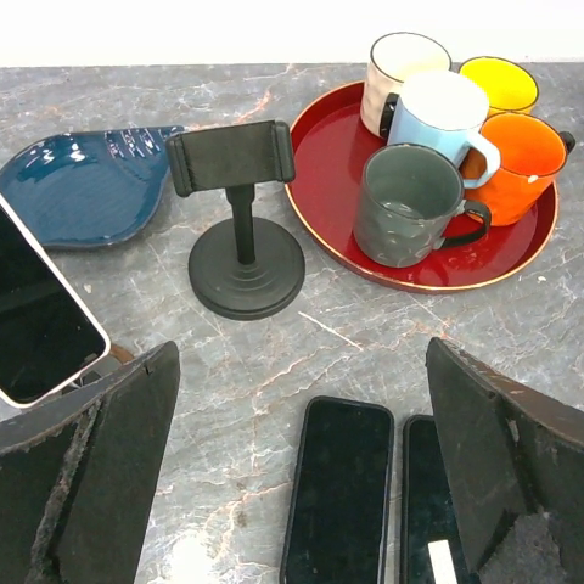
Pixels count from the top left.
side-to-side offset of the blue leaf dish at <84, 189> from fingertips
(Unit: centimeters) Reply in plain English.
Measured sideways from the fingers, the position of the blue leaf dish at <84, 189> is 22.7 cm left.

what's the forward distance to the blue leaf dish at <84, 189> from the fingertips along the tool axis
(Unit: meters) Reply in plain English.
Projected onto the approach axis, the distance from the fingertips to the blue leaf dish at <84, 189> comes to 0.311 m.

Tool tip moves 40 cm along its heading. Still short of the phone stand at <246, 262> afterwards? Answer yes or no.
No

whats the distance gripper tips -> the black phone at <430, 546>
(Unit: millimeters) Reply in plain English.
From the fingertips, the distance to the black phone at <430, 546> comes to 287 mm.

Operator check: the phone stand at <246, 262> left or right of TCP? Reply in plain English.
With the gripper as reference, the phone stand at <246, 262> sits to the left.

